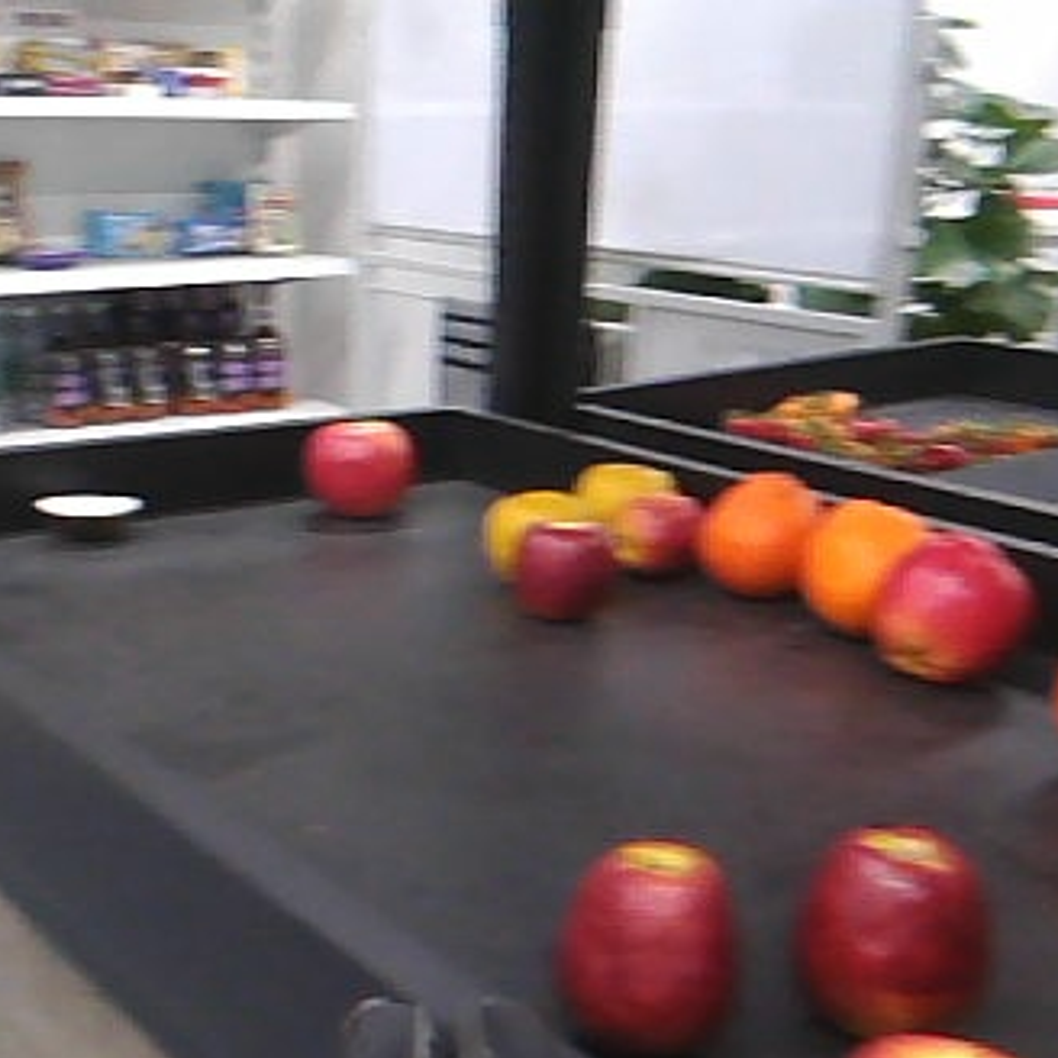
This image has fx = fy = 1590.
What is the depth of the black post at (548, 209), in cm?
151.7
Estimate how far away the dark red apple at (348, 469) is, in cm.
141.7
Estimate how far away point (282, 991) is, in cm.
60.3
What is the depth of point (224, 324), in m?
3.25
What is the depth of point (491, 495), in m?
1.54
